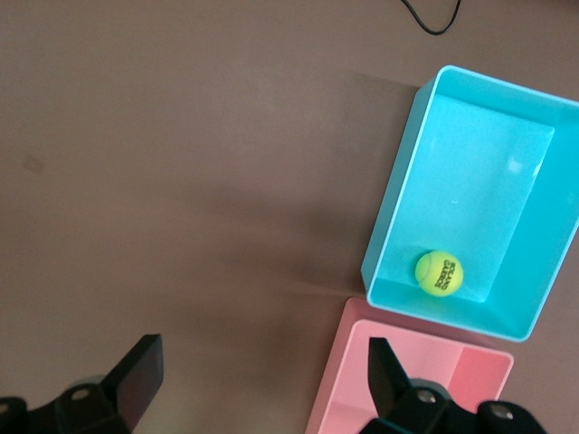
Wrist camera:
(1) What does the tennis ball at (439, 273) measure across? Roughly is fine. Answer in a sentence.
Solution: It measures about 68 mm.
